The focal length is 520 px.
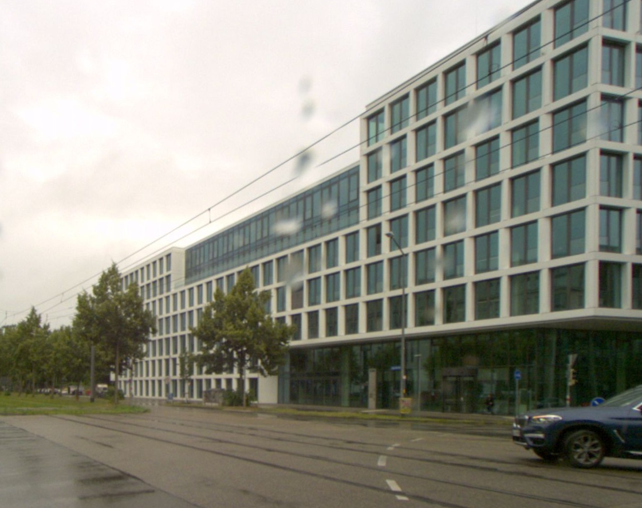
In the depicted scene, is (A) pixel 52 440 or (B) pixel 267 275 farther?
(B) pixel 267 275

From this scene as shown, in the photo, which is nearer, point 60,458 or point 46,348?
point 60,458

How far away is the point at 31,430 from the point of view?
49.2ft

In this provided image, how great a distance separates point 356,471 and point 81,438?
310 inches

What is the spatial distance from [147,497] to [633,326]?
42.4 metres

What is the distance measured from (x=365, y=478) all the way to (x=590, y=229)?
33.9m

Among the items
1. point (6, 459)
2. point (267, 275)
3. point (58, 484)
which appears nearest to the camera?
point (58, 484)

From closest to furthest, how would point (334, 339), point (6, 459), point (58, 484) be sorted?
point (58, 484) → point (6, 459) → point (334, 339)

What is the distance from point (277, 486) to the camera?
25.0 feet

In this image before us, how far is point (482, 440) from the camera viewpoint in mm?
18126

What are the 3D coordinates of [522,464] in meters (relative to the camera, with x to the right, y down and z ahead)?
(4.11, 4.43, 11.67)

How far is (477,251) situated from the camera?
44.3 m

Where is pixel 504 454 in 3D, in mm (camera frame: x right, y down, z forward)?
(4503, 5063, 14004)

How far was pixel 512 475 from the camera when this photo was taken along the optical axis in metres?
9.97

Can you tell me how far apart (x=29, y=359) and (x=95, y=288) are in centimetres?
3237

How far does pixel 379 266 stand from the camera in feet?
168

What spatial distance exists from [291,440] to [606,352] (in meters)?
36.1

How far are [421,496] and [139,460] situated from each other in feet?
17.8

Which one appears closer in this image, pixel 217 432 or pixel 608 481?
pixel 608 481

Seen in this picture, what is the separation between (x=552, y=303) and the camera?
129ft

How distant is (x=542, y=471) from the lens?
10.7m

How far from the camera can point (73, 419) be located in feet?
63.8

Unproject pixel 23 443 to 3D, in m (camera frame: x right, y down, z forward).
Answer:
(-7.62, 4.65, 11.52)
